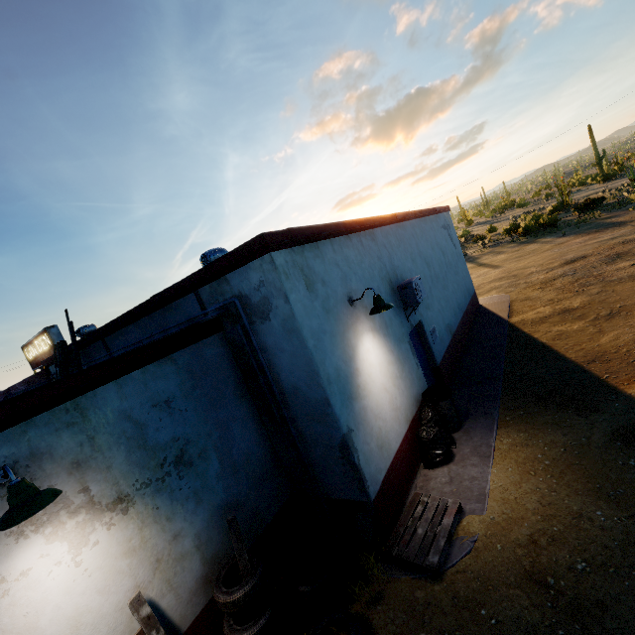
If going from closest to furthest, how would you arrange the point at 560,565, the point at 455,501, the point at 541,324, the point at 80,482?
the point at 80,482 → the point at 560,565 → the point at 455,501 → the point at 541,324

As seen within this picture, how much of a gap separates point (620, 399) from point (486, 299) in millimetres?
10860

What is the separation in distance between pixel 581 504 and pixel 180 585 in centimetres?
546

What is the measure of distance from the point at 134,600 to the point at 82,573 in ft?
2.17

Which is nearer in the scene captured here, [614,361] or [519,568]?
[519,568]

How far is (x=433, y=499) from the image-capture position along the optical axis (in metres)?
5.26

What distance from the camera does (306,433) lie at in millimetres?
5102

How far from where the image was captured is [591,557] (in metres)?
3.77

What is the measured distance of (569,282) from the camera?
13.8m

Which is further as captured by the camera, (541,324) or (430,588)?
(541,324)

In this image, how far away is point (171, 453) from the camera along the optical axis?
4270 millimetres

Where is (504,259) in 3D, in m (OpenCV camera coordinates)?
(14.86, -4.61, 25.23)

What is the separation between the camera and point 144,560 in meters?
3.75

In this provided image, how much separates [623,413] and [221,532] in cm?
705

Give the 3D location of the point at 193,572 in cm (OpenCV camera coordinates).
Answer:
(-161, 333, 414)

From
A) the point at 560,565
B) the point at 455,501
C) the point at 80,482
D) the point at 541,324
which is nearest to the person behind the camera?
the point at 80,482

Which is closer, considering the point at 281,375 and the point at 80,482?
the point at 80,482

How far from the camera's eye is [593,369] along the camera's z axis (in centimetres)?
726

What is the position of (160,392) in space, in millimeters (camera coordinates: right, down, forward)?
(-2153, 1026, 4348)

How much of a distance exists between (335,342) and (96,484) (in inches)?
138

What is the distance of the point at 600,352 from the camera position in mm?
7785

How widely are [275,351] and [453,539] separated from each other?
3.78m

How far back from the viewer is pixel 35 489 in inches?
109
